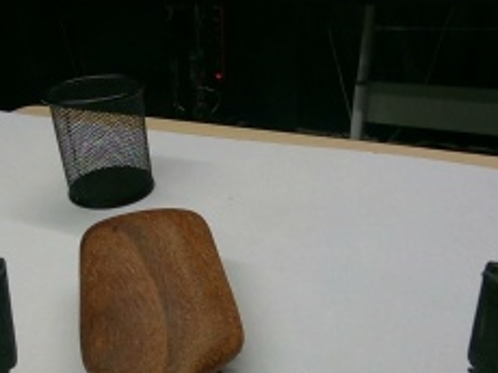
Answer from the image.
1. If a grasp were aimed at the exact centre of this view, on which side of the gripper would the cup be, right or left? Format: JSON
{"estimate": "left"}
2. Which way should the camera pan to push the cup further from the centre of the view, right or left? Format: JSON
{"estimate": "right"}
